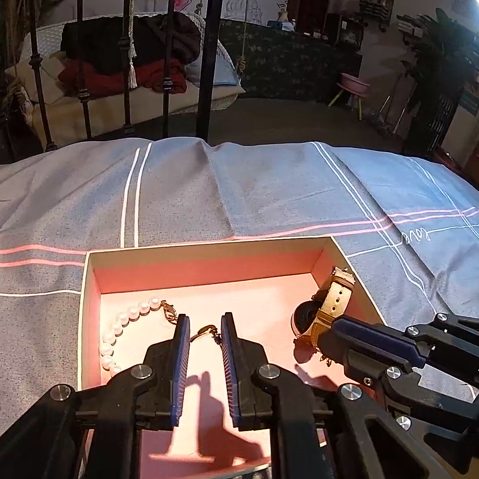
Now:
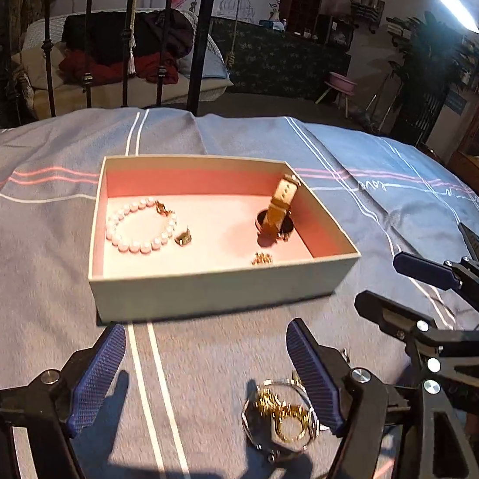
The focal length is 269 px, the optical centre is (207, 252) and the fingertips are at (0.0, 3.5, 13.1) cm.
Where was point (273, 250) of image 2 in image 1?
[312, 367]
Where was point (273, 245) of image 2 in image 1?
[312, 358]
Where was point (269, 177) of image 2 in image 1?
[308, 255]
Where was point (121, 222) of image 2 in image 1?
[119, 340]
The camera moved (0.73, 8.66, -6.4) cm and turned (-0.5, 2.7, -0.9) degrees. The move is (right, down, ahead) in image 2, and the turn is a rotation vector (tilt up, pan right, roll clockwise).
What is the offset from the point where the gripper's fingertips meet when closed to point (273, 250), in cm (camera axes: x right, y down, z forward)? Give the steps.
Same point in image 1: (312, 367)
Lens distortion: too large to triangulate
Estimated depth ≈ 24.8 cm
Right of the camera ≈ 6.3 cm
Down from the camera ≈ -0.2 cm
Offset = (right, down, depth) - fingertips = (6.3, -0.2, 24.8) - (0.0, 3.5, 13.1) = (6.3, -3.7, 11.7) cm
Would the fingertips close on that exact spot? no
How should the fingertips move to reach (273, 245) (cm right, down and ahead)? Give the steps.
Same point in image 1: (312, 358)
Lens distortion: too large to triangulate
Estimated depth ≈ 25.3 cm
Right of the camera ≈ 6.4 cm
Down from the camera ≈ -0.7 cm
Offset = (right, down, depth) - fingertips = (6.4, -0.7, 25.3) - (0.0, 3.5, 13.1) = (6.4, -4.2, 12.2) cm
Would the fingertips close on that exact spot? no
